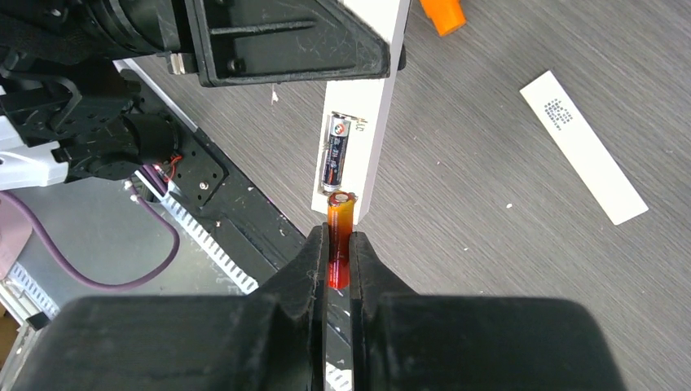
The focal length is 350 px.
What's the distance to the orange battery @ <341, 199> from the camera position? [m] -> 0.143
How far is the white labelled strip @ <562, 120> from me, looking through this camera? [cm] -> 31.2
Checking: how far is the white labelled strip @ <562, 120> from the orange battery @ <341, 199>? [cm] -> 26.6
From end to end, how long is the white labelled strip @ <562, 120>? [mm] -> 151
